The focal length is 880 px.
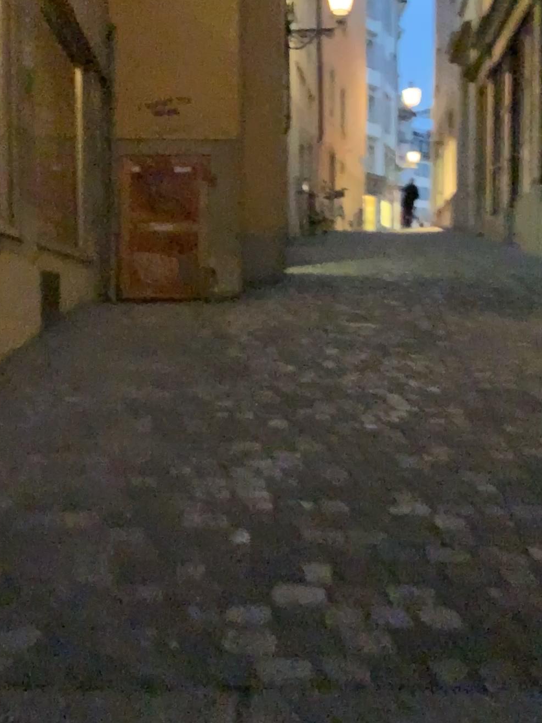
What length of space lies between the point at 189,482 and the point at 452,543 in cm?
83

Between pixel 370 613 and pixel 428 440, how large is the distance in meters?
1.36

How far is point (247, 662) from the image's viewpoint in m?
1.59

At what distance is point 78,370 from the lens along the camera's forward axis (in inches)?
166

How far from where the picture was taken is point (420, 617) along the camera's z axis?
1.76 m

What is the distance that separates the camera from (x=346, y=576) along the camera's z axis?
196cm

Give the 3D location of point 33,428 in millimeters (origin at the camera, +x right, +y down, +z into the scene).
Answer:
(-859, 242, 3193)

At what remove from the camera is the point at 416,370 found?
4355 mm

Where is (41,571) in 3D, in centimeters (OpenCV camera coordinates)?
(-51, 47, 197)

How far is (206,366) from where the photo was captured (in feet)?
14.5

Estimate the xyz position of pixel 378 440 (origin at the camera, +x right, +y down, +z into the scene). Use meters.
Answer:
(0.37, 0.27, 3.06)

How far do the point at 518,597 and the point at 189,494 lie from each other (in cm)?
100

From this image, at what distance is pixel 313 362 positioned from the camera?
457 cm

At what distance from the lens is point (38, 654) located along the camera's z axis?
1.61m

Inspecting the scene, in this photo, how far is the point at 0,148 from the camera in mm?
4665
